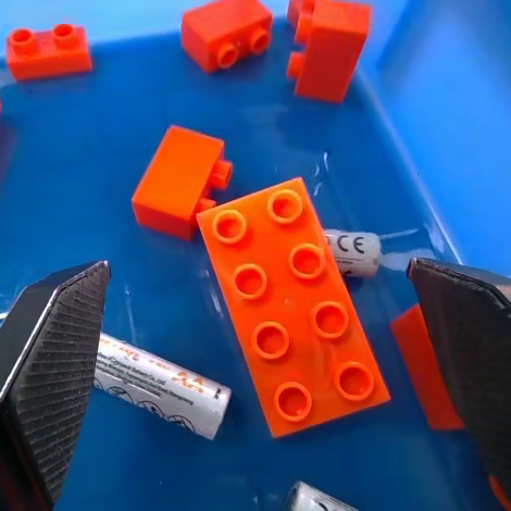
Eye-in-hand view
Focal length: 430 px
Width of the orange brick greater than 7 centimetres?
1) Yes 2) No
2) No
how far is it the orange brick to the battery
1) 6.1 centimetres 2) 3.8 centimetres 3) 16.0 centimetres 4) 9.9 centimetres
2) 3.8 centimetres
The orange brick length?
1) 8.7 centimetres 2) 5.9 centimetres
2) 5.9 centimetres
